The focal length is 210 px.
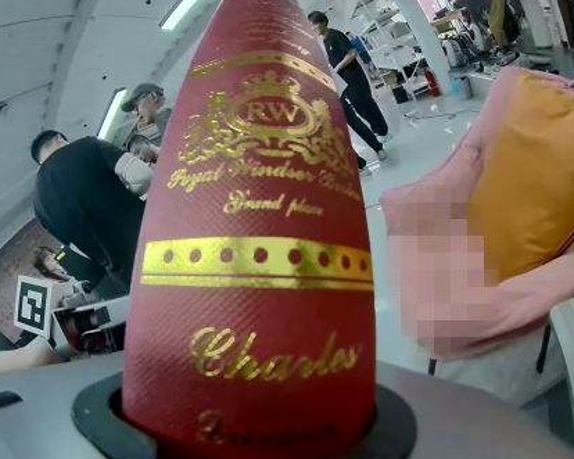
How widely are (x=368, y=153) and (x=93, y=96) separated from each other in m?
3.822

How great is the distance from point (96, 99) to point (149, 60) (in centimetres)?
100.2

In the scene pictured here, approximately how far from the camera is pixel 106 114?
204.1 cm

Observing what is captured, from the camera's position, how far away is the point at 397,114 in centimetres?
305.1

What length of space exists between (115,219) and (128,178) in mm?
174

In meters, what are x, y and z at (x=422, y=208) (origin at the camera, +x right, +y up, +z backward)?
(0.509, 0.081, -0.747)

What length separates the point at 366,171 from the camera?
7.462ft

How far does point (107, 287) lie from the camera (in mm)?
794

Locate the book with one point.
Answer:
[254,211]

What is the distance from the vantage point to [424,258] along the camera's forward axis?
703 millimetres

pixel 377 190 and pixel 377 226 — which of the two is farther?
pixel 377 190

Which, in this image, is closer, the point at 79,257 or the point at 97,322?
the point at 97,322

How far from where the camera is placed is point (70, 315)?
0.460 ft

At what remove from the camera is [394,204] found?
0.799 metres

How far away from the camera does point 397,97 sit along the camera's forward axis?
3.342 m

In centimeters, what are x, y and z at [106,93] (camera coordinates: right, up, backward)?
(-255.8, 211.5, -210.2)

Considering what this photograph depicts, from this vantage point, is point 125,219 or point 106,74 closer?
point 125,219

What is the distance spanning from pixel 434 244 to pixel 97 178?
1.282 meters
